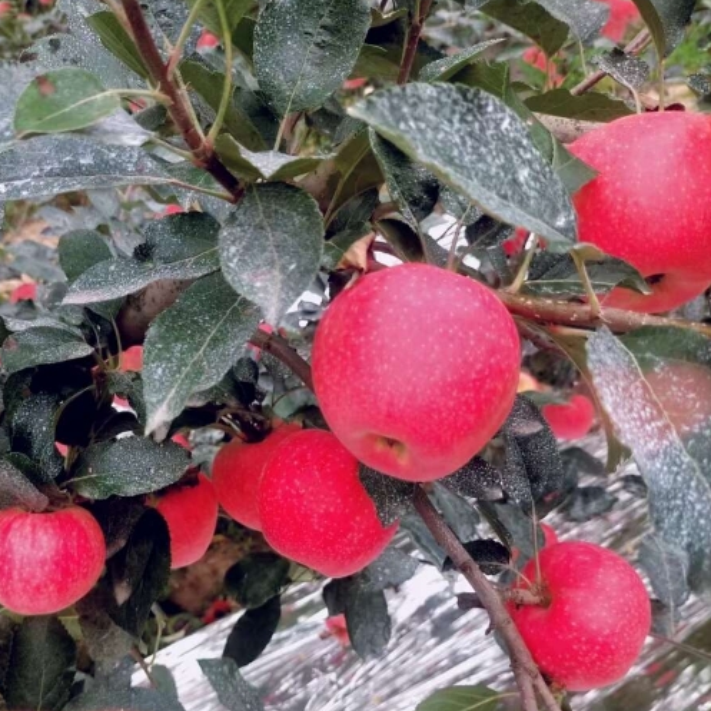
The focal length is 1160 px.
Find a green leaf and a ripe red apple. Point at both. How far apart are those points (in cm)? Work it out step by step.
Green leaf: at (475, 152), depth ≈ 37.3 cm
Ripe red apple: at (415, 369), depth ≈ 40.7 cm
Difference across the image ≈ 6.9 cm
Depth difference = 40.7 - 37.3 = 3.4 cm
Total distance = sqrt(difference across the image^2 + depth difference^2) = sqrt(6.9^2 + 3.4^2) = 7.7 cm
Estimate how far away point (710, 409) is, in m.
0.414
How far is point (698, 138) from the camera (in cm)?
44.8
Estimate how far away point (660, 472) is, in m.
0.395
